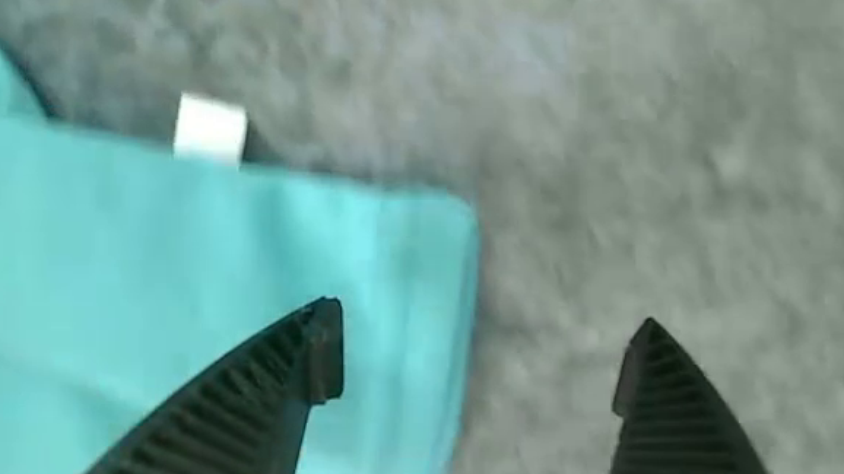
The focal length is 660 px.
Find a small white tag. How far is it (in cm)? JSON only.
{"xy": [209, 129], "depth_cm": 13.6}
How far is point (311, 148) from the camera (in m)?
0.141
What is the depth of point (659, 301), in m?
0.157
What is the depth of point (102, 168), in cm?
13.0
